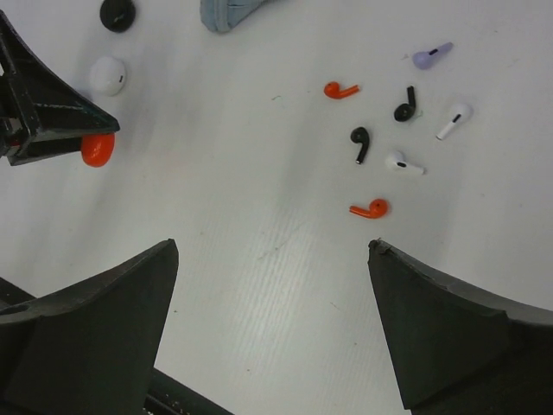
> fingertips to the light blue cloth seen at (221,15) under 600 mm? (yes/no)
yes
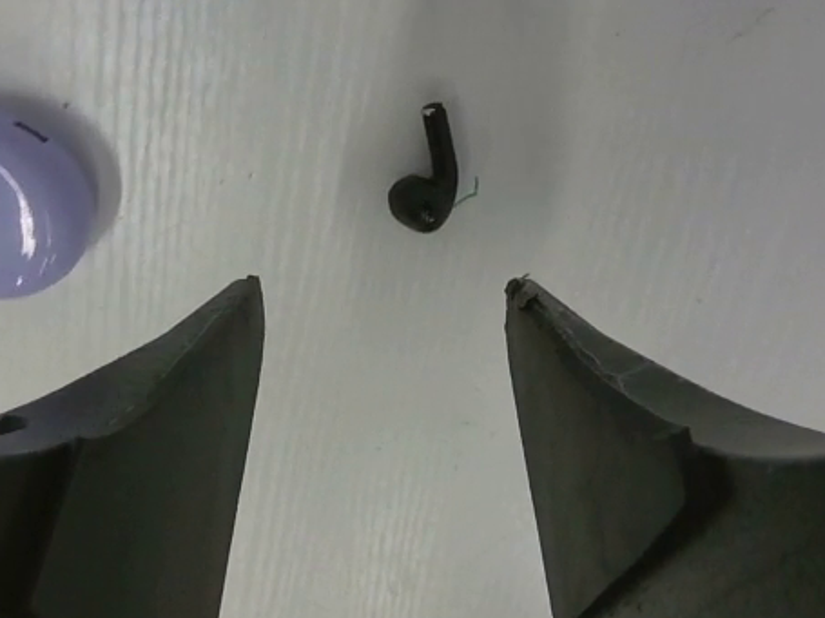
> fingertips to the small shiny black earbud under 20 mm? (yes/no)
no
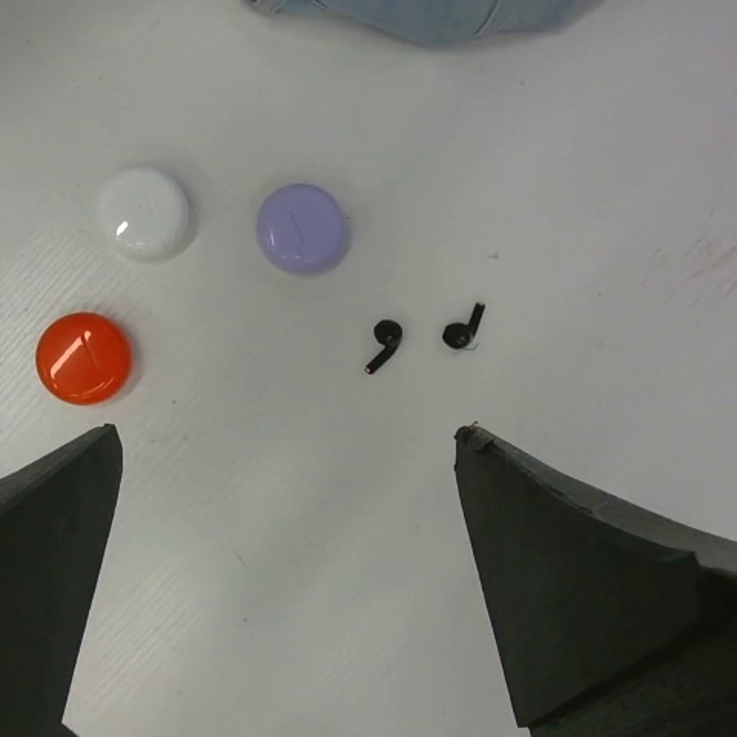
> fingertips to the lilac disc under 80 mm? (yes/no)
no
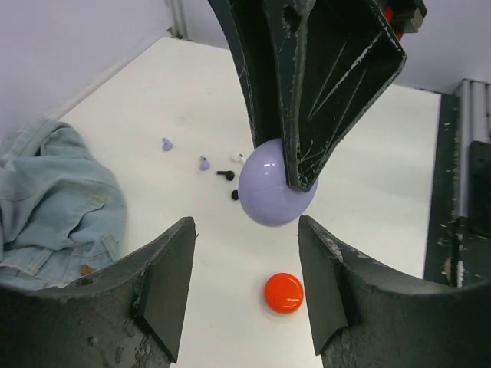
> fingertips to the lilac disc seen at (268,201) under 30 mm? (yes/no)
yes
